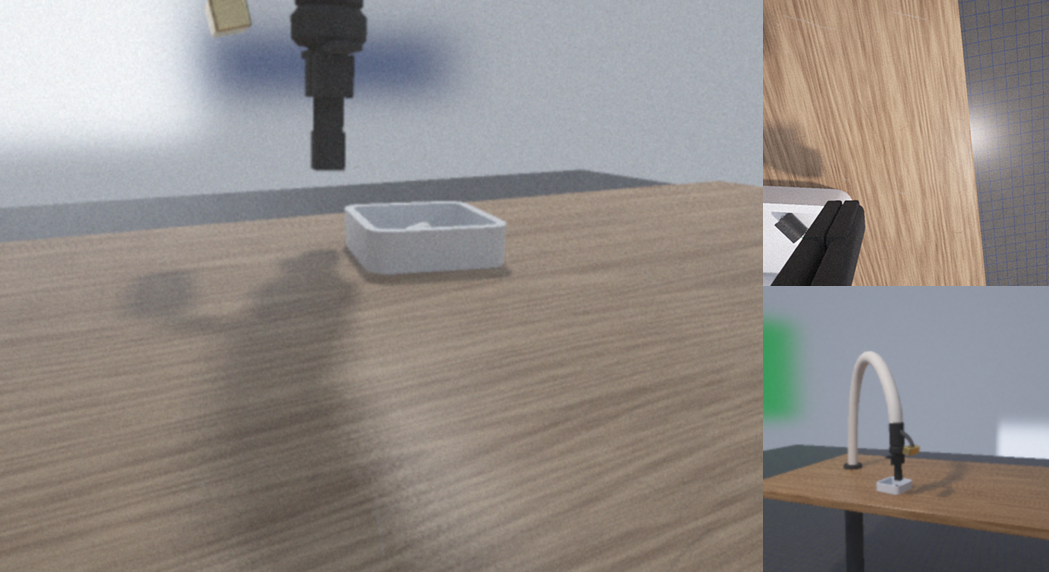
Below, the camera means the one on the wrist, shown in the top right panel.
As far as I can tell, the battery at (791, 228) is 150 mm from the camera.
The distance of the battery at (791, 228) from the spot at (779, 140) is about 75 mm.
The spot at (879, 276) and the spot at (806, 5) are 244 mm apart.
